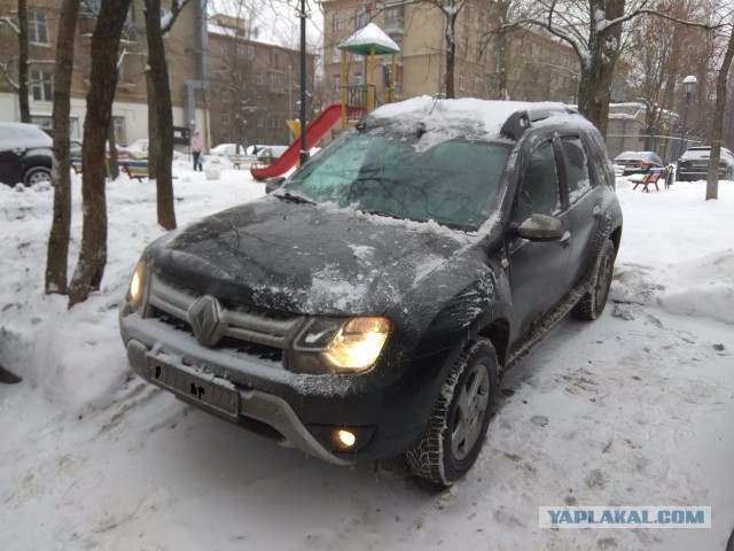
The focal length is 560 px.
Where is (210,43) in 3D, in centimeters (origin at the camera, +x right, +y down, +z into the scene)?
(-1498, -2222, 5394)

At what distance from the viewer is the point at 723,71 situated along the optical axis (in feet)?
42.3

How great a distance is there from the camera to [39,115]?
36.0 meters

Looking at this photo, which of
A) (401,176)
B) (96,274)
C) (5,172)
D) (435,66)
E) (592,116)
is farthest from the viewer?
(435,66)

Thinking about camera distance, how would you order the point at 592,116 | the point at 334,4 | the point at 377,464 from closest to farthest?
the point at 377,464 < the point at 592,116 < the point at 334,4

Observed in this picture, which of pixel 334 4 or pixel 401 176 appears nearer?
pixel 401 176

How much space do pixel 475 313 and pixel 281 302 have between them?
932 millimetres

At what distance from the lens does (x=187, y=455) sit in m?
3.05

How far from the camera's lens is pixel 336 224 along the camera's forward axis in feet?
10.4

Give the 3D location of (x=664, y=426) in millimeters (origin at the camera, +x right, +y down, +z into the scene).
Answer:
(1828, 926, 3463)

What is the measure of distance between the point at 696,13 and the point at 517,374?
15.9m

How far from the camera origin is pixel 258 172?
1795cm

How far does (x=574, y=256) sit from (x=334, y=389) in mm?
2691

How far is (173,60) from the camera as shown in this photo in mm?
39125

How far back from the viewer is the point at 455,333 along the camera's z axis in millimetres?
2572

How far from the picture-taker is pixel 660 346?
4684 millimetres

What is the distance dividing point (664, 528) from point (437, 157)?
238 cm

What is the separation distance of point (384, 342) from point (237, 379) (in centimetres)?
65

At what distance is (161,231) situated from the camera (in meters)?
6.88

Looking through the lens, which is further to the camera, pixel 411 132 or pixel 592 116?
pixel 592 116

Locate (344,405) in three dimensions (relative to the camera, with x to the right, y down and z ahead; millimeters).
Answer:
(-92, 533, 2309)

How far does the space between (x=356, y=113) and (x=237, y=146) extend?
29.2 metres

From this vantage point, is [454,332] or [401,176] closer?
[454,332]
